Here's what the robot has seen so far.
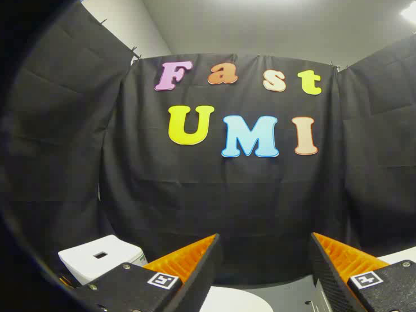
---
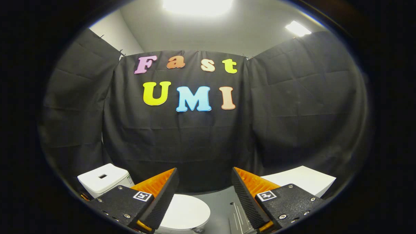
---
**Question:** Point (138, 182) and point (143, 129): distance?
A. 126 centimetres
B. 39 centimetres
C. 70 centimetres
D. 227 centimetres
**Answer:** C

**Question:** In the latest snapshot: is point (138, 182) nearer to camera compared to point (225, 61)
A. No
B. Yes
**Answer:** B

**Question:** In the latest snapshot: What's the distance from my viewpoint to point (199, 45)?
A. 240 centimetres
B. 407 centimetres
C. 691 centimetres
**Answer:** A

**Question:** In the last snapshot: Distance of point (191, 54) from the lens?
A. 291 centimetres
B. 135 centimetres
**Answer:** B

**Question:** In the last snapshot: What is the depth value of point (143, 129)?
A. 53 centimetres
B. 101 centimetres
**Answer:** B

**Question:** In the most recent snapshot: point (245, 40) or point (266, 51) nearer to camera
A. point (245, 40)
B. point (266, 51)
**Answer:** B

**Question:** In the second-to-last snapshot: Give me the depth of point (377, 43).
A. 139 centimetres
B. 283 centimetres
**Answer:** A

